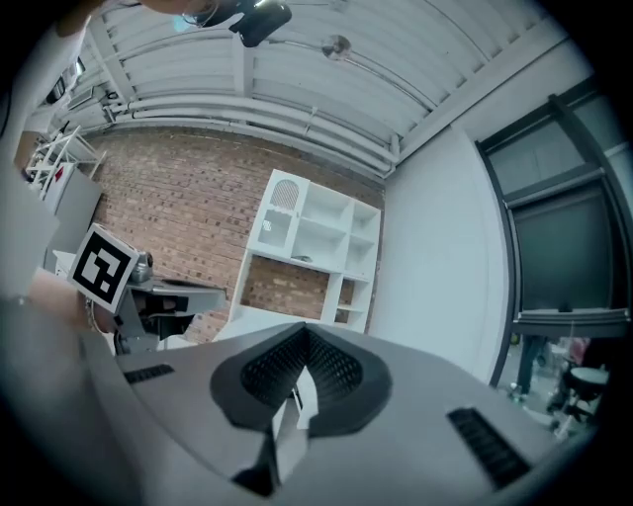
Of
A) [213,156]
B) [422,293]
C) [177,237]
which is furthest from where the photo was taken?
[213,156]

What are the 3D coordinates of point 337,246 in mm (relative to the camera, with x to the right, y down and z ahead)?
(226, -57, 1273)

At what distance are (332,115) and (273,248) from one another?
5.330 feet

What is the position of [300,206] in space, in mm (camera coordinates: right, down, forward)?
(-82, -346, 1067)

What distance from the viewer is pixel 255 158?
1.349m

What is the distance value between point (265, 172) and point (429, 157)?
1646 mm

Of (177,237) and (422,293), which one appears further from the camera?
(177,237)

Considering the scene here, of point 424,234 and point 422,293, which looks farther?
point 424,234

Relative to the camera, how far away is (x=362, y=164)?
1.496m

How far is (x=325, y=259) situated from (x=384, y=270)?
2.148 feet

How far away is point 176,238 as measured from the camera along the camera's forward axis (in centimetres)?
106.7

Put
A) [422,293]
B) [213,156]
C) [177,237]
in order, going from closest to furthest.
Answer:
[422,293]
[177,237]
[213,156]

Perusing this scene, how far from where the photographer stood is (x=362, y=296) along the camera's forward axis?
47.32 inches

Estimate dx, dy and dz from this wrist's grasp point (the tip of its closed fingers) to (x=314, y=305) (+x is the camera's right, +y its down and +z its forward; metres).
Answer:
(0.031, 0.430, 1.219)

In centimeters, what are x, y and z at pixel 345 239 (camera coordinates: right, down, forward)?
(27.4, -10.8, 117.5)

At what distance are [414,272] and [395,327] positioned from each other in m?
0.502

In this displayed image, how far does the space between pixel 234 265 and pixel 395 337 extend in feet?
4.887

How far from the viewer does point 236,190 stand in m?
1.264

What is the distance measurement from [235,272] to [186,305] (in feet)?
3.729

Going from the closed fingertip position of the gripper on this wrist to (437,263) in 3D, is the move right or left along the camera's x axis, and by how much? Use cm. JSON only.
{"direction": "right", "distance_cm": 93.6}

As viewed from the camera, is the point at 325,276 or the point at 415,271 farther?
the point at 325,276

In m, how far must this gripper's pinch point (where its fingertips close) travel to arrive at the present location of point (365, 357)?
0.056

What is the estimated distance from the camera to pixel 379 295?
1.430 meters

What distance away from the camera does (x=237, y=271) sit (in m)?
1.189

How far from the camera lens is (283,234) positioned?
105.2 centimetres

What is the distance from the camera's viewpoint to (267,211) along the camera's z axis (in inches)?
39.93

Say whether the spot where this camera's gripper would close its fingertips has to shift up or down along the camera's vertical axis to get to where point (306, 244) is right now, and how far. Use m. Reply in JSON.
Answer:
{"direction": "up", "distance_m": 0.128}
